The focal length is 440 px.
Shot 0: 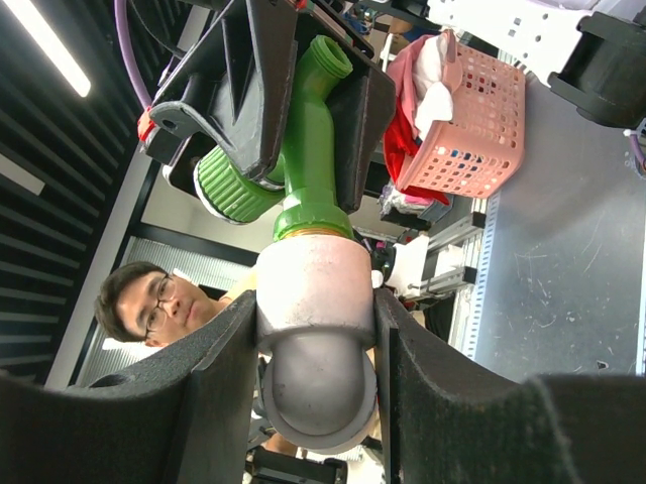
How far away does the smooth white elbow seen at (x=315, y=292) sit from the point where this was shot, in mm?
It's about 120 mm away.
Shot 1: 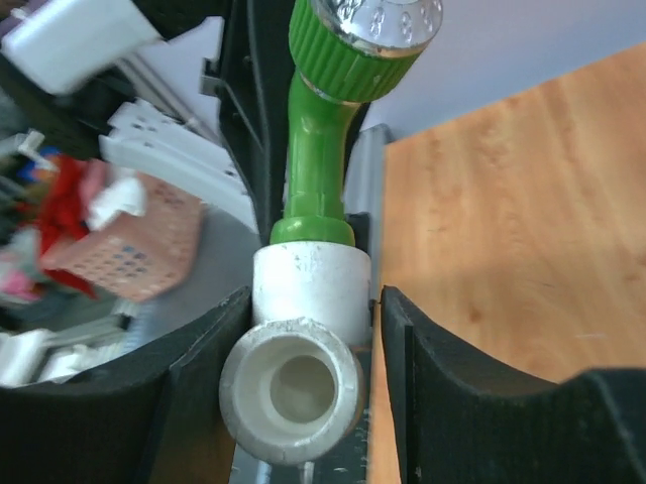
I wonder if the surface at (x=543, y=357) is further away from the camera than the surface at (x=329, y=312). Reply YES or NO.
YES
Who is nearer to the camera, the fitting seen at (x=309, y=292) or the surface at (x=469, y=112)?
Looks like the fitting seen at (x=309, y=292).
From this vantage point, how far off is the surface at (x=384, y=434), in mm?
Close to 420 mm.
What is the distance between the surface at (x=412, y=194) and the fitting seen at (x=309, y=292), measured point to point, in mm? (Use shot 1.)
Straight line: 507 mm.
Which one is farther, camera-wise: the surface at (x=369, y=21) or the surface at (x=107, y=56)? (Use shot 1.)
My answer is the surface at (x=107, y=56).
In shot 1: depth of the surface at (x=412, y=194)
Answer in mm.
Maybe 607 mm.
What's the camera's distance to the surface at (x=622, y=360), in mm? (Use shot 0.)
410 mm or so.
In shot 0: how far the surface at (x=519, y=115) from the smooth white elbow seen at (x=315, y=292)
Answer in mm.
I get 750 mm.
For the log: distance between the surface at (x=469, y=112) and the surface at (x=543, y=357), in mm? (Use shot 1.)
Looks like 447 mm.
